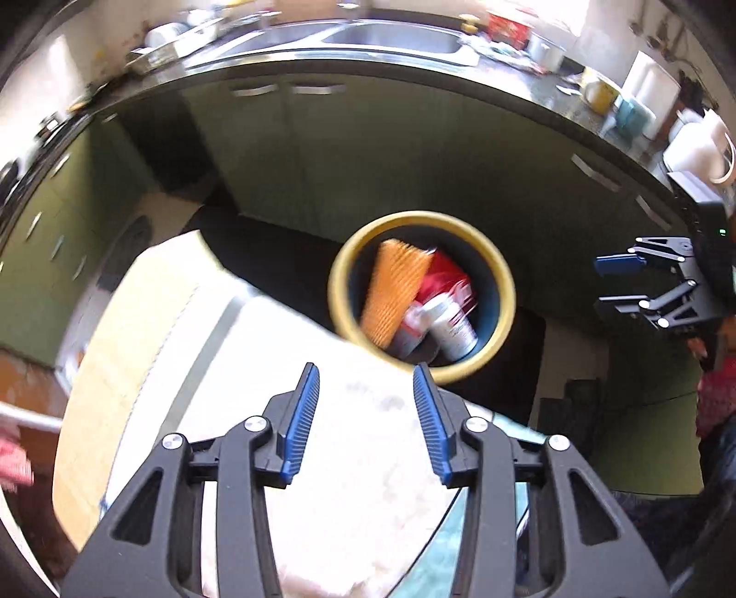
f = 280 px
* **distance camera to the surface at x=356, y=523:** 19.2 cm
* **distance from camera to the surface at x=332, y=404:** 23.7 cm
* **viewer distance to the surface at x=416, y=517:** 19.2 cm
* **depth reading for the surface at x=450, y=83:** 37.4 cm
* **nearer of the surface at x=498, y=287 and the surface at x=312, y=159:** The surface at x=498, y=287
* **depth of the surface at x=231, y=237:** 115.2 cm
